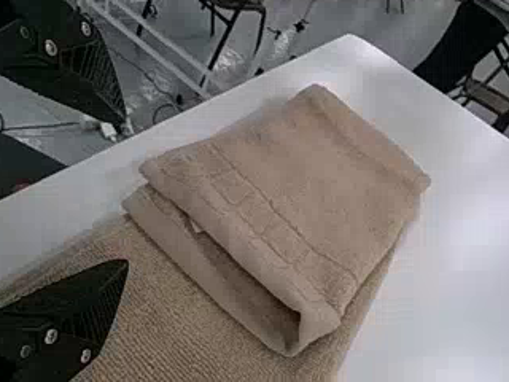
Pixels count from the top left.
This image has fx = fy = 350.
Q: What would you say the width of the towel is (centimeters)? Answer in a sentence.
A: I'd say 17.2 cm.
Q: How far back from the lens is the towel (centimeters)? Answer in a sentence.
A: The depth is 31.1 cm.
